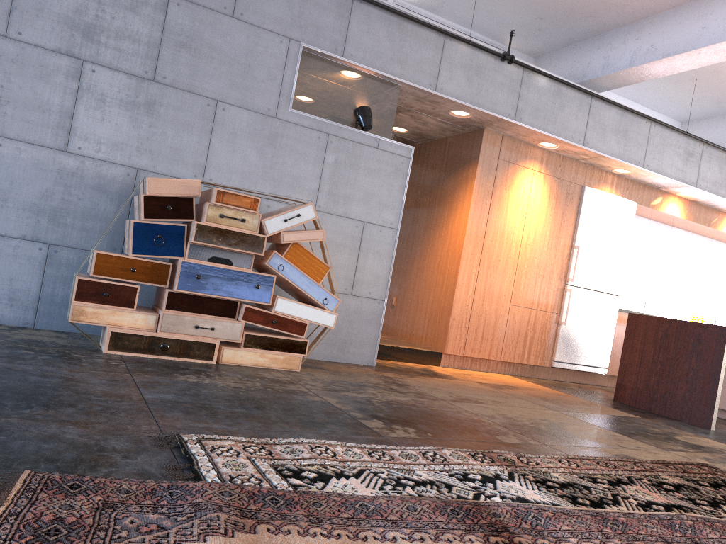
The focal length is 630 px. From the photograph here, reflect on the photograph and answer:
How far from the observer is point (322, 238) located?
483 cm

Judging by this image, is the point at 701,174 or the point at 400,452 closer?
the point at 400,452

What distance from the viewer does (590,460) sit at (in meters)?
3.44

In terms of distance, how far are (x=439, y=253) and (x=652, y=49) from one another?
3.05 meters

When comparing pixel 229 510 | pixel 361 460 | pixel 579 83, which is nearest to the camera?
pixel 229 510

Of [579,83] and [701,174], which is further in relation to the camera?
[701,174]

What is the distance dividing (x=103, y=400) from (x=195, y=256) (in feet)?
5.69

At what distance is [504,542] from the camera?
1943 millimetres

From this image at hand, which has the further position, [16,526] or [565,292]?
[565,292]

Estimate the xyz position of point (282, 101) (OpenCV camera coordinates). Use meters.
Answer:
(-0.92, -1.59, 5.40)

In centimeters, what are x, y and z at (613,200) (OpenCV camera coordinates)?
(283, -108, 793)

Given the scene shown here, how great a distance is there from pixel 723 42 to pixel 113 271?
5.48 metres

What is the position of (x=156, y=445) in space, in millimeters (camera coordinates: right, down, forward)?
(-878, 603, 2363)

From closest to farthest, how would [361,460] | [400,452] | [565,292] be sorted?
[361,460] → [400,452] → [565,292]

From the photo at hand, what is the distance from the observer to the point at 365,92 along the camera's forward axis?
588cm

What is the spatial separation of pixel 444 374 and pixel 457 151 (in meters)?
2.70

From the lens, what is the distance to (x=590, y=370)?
798cm

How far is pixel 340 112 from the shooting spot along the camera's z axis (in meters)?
5.78

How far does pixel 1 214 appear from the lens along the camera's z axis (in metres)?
4.50

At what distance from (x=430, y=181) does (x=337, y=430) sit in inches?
203

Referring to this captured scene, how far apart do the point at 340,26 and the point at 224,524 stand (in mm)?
4904

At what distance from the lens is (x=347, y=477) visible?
7.70 feet

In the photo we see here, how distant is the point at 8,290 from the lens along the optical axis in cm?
456
